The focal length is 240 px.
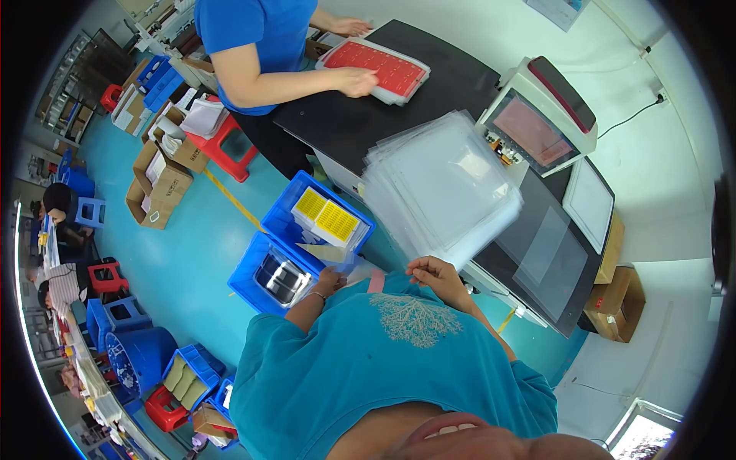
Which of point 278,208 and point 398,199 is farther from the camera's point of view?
point 278,208

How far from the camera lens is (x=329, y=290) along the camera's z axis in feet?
2.07

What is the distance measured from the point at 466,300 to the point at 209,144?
1.34m

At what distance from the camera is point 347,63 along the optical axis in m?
0.58

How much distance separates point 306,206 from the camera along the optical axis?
1281 millimetres

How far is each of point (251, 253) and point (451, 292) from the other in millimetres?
1079

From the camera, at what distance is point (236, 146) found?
1.44m

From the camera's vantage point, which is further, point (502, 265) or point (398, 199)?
point (502, 265)

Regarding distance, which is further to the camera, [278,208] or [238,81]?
[278,208]

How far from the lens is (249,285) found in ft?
3.98

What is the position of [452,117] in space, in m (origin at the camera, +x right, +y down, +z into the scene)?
(0.222, -0.309, 0.547)

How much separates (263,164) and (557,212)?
64.63 inches

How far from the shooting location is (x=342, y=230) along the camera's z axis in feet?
3.92

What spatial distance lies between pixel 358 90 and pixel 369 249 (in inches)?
42.63

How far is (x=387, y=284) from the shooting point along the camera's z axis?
52.1cm

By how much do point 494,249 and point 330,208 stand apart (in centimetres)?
83.4

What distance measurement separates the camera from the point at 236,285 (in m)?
1.11

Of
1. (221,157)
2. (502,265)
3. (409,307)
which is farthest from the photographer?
(221,157)

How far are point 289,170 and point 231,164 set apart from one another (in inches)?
18.72

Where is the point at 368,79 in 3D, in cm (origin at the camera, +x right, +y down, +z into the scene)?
(-0.1, -38.8, 50.3)

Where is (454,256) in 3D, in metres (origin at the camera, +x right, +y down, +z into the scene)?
(0.200, 0.052, 0.528)

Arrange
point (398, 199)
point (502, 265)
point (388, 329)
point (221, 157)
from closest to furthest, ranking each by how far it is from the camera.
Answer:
1. point (388, 329)
2. point (398, 199)
3. point (502, 265)
4. point (221, 157)

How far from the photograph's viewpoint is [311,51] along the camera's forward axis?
4.534 feet
